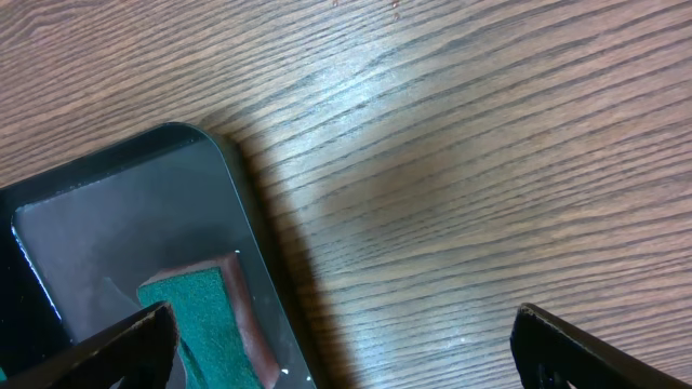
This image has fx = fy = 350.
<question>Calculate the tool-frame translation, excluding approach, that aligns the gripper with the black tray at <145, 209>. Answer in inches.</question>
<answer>5.0 inches to the left, 1.2 inches down</answer>
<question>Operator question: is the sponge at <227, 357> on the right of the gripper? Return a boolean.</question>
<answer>false</answer>
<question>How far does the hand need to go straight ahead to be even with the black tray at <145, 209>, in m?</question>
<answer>about 0.127 meters</answer>
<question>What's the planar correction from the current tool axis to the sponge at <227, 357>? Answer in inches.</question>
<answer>2.7 inches to the left, 4.1 inches down</answer>
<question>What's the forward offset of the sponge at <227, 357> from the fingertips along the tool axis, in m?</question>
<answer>about 0.076 meters</answer>
